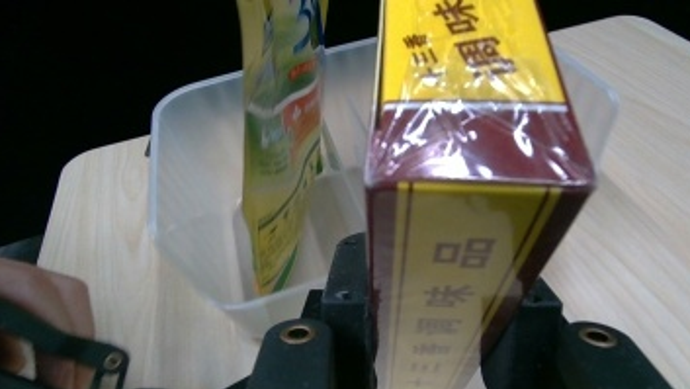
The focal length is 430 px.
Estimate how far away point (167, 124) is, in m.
0.246
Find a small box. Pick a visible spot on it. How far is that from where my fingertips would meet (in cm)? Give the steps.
Where the fingertips would meet: pixel (413, 267), depth ≈ 11.2 cm
Small box: pixel (470, 208), depth ≈ 4.8 cm
Forward = object depth - fingertip depth = 4.8 - 11.2 = -6.4 cm
Right of the fingertips ≈ 0.1 cm
Down from the fingertips ≈ -1.1 cm
Distance = √(forward² + right² + down²) = √((-6.4)² + 0.1² + (-1.1)²) = 6.5 cm
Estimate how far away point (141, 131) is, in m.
0.849
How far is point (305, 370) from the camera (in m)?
0.062
